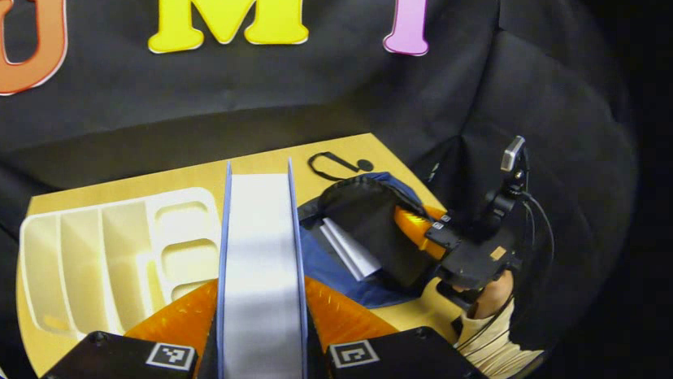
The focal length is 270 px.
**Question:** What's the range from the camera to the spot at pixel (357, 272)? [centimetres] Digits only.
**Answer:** 48.4

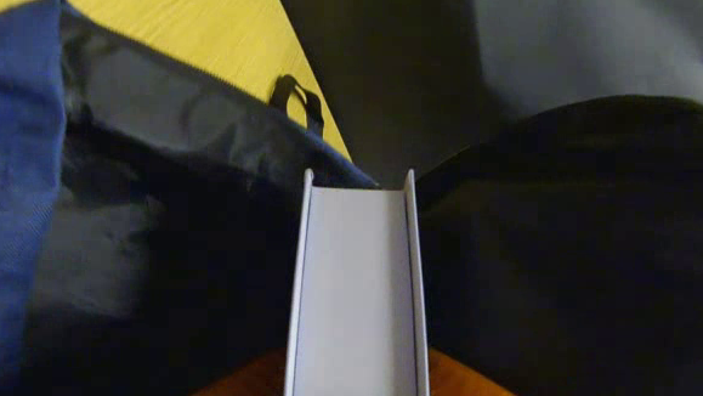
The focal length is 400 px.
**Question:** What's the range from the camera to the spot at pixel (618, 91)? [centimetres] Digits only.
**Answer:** 37.0

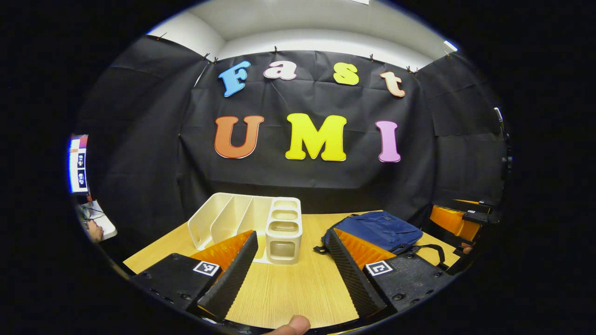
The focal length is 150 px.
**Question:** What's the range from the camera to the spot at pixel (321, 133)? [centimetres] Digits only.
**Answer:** 82.2

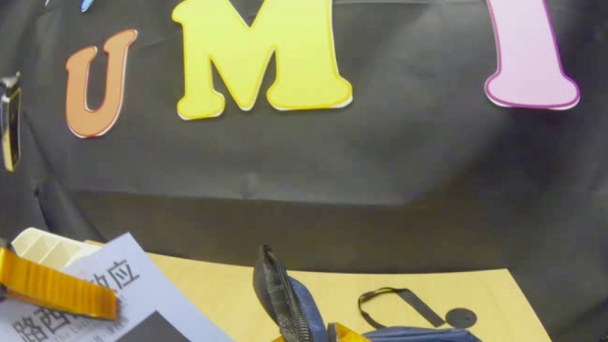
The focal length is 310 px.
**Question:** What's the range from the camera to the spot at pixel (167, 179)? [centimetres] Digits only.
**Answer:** 59.7

